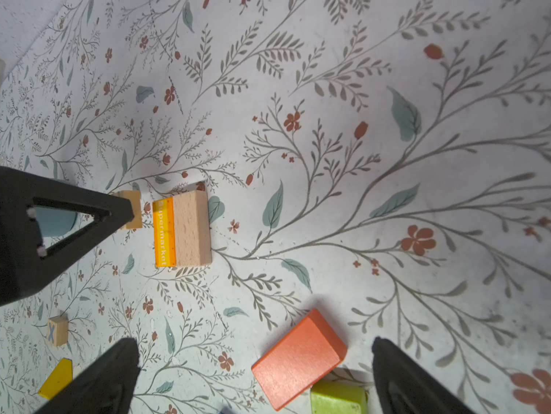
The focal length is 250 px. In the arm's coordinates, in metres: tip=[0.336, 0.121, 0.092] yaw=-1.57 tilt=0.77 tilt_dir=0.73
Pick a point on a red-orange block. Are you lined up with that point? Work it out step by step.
Red-orange block: at (308, 353)
Where the gripper would land if lowered vertically: (319, 304)
Offset right in the picture ≈ -0.004 m
Offset up in the picture ≈ -0.026 m
Picture right, in the arm's axes = (cos(yaw), sin(yaw)) = (cos(-1.57), sin(-1.57)) = (0.001, -1.000)
Picture up, in the arm's axes = (-sin(yaw), cos(yaw)) = (1.000, 0.001)
Move = offset right · picture right + offset up · picture up = -0.004 · (0.001, -1.000) + (-0.026) · (1.000, 0.001) = (-0.026, 0.004) m
Target = tip + move = (0.336, 0.121) + (-0.026, 0.004) = (0.310, 0.125) m
Length of the move = √((-0.026)² + 0.004²) = 0.026 m
Lined up (within 0.02 m)? 0.026 ≥ 0.02, so no
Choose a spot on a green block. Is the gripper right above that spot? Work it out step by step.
Green block: at (339, 405)
Where the gripper would land if lowered vertically: (319, 304)
Offset right in the picture ≈ 0.014 m
Offset up in the picture ≈ -0.049 m
Picture right, in the arm's axes = (cos(yaw), sin(yaw)) = (cos(-1.57), sin(-1.57)) = (0.001, -1.000)
Picture up, in the arm's axes = (-sin(yaw), cos(yaw)) = (1.000, 0.001)
Move = offset right · picture right + offset up · picture up = 0.014 · (0.001, -1.000) + (-0.049) · (1.000, 0.001) = (-0.049, -0.014) m
Target = tip + move = (0.336, 0.121) + (-0.049, -0.014) = (0.287, 0.107) m
Length of the move = √((-0.049)² + (-0.014)²) = 0.051 m
Lined up (within 0.02 m)? 0.051 ≥ 0.02, so no
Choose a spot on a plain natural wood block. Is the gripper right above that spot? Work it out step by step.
Plain natural wood block: at (57, 326)
Where the gripper would land if lowered vertically: (319, 304)
Offset right in the picture ≈ -0.361 m
Offset up in the picture ≈ -0.073 m
Picture right, in the arm's axes = (cos(yaw), sin(yaw)) = (cos(-1.57), sin(-1.57)) = (0.001, -1.000)
Picture up, in the arm's axes = (-sin(yaw), cos(yaw)) = (1.000, 0.001)
Move = offset right · picture right + offset up · picture up = -0.361 · (0.001, -1.000) + (-0.073) · (1.000, 0.001) = (-0.073, 0.361) m
Target = tip + move = (0.336, 0.121) + (-0.073, 0.361) = (0.263, 0.482) m
Length of the move = √((-0.073)² + 0.361²) = 0.368 m
Lined up (within 0.02 m)? 0.368 ≥ 0.02, so no
